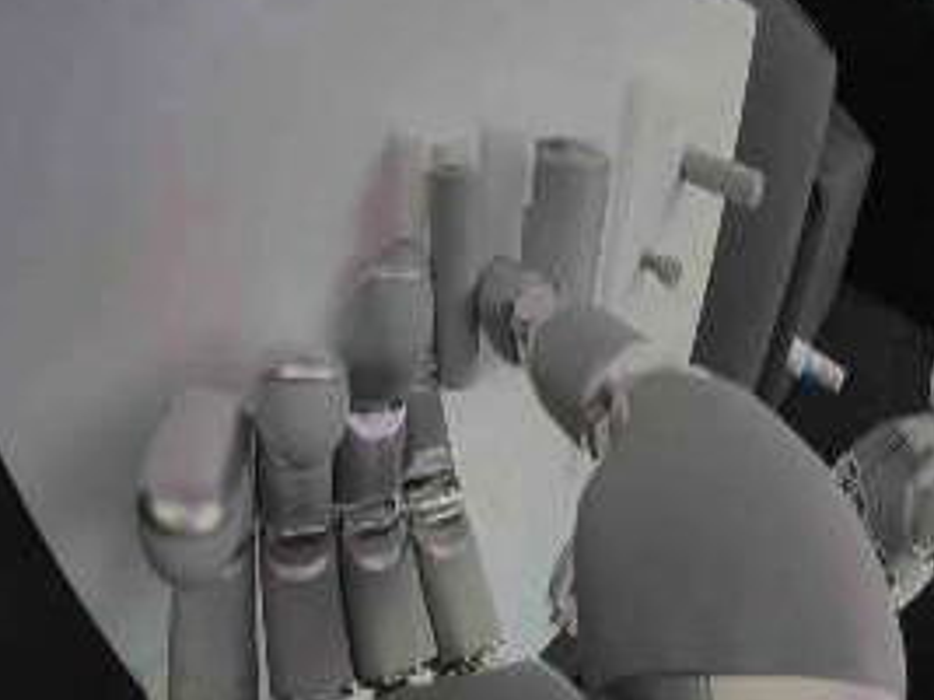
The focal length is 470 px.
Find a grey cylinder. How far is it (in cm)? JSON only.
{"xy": [571, 176], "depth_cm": 13.8}
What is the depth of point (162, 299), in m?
0.091
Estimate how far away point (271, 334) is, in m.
0.115
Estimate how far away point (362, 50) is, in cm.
10.5
